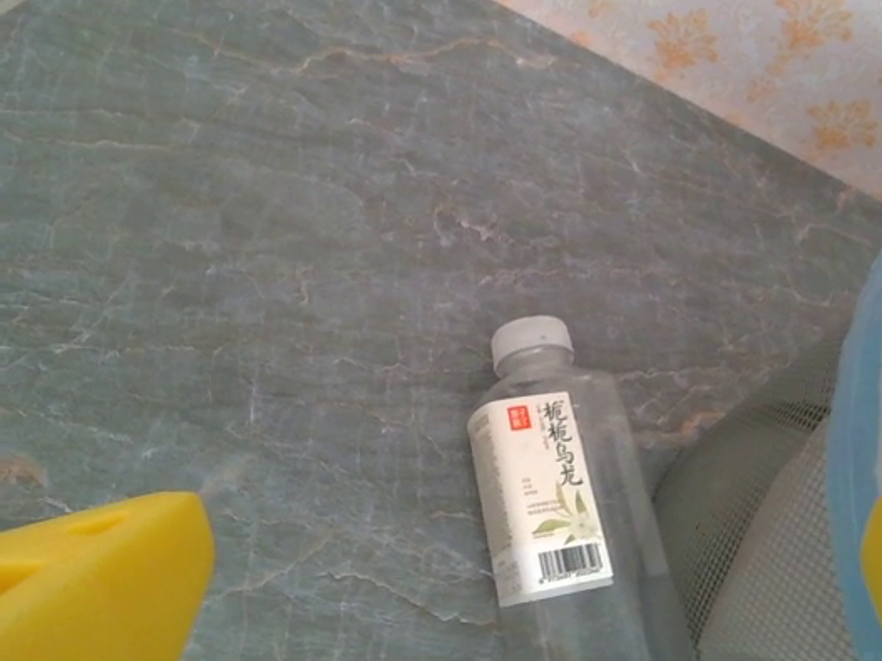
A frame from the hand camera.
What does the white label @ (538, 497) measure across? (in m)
0.049 metres.
